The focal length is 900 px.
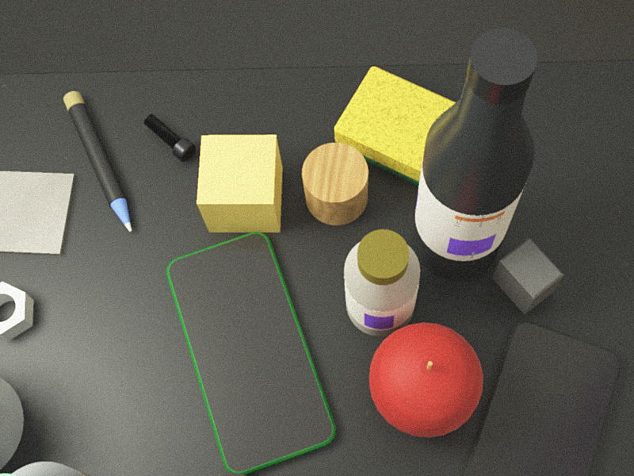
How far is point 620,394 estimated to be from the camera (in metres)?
0.577

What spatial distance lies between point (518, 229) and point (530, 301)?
6.7cm

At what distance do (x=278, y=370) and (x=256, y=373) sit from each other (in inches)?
0.58

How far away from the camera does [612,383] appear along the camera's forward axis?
57.2 centimetres

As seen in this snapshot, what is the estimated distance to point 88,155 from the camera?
648mm

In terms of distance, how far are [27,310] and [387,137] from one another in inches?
10.75

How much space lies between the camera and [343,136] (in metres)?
0.628

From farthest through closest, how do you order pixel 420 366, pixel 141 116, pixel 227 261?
pixel 141 116 → pixel 227 261 → pixel 420 366

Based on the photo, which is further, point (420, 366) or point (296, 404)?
point (296, 404)

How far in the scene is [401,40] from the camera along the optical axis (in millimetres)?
1781

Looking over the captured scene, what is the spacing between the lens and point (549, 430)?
22.17 inches

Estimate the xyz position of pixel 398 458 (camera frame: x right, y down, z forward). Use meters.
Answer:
(0.052, 0.140, 0.570)

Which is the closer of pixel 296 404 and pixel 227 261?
pixel 296 404

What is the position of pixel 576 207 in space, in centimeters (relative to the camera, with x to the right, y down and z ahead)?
(18.1, -2.1, 62.5)

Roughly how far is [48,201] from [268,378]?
208mm

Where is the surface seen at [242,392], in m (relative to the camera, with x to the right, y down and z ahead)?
(-0.049, 0.100, 0.582)

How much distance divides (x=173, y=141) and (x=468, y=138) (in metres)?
0.265

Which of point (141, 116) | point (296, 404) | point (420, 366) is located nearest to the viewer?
point (420, 366)

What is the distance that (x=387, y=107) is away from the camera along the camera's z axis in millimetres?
631

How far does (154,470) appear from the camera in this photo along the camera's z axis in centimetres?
57.5

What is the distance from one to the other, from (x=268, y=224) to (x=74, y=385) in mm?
168

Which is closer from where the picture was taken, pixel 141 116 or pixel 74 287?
pixel 74 287

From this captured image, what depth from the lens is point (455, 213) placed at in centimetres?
50.7
